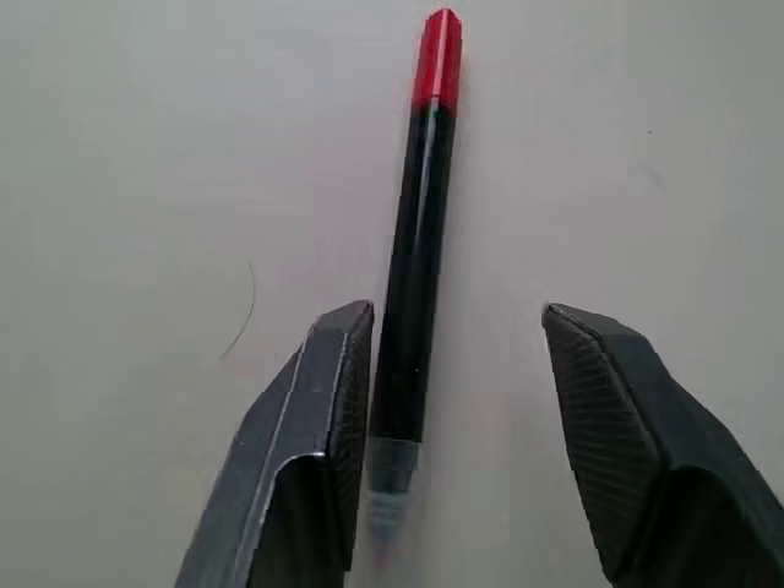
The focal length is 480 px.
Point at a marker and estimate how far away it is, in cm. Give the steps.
Location: (410, 282)
Edges: (390, 265), (439, 270)
Size in pixels = √((439 − 390)² + (270 − 265)²) = 49 px
Physical size ≈ 1.1 cm
Depth = focal length × physical size ÷ size in pixels = 480 × 1.1 ÷ 49 = 10.8 cm
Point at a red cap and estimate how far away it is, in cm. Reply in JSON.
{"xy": [437, 59], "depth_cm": 12.4}
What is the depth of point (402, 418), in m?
0.101
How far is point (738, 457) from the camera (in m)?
0.060
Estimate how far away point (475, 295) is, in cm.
11.7
